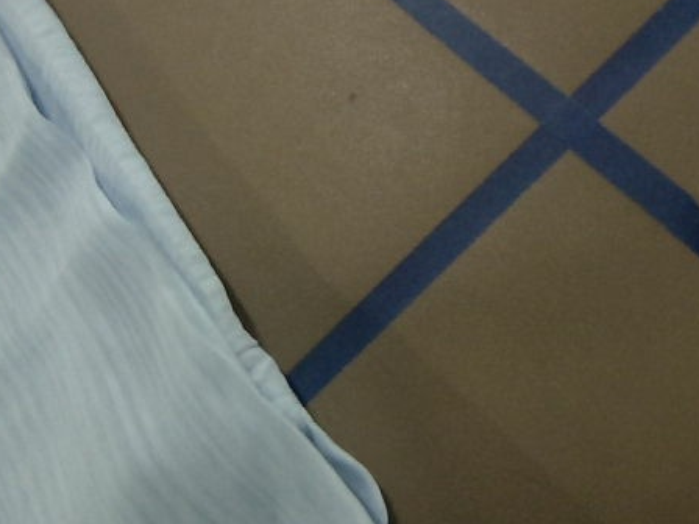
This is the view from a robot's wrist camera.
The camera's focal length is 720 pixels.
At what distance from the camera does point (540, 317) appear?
~7.0 inches
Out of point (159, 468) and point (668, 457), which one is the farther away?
point (159, 468)
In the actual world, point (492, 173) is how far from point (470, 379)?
~2.1 inches
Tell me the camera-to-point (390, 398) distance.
~7.2 inches
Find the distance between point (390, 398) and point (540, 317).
~1.7 inches
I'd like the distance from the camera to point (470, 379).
~7.0 inches
